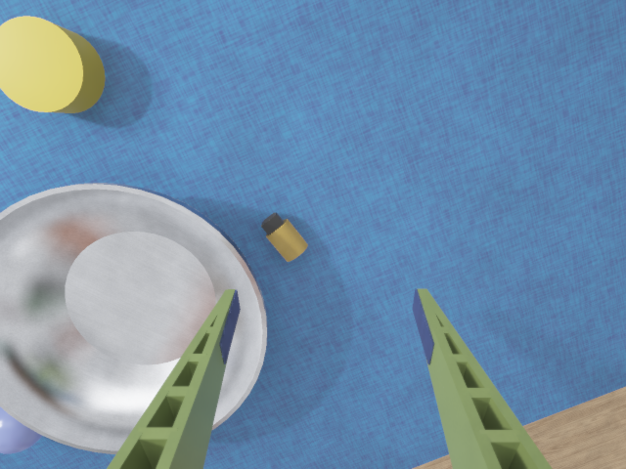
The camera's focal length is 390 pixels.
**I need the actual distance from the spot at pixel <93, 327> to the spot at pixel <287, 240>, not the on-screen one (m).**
0.166 m

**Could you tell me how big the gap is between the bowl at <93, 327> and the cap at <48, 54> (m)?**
0.045 m

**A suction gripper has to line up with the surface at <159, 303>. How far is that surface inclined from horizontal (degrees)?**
0°

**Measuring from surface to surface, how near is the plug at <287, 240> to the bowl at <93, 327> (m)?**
0.024 m

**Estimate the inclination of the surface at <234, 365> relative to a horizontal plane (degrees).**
47°

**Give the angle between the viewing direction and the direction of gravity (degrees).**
17°

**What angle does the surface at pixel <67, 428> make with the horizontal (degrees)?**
80°

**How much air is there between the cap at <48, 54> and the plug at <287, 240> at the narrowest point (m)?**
0.134 m

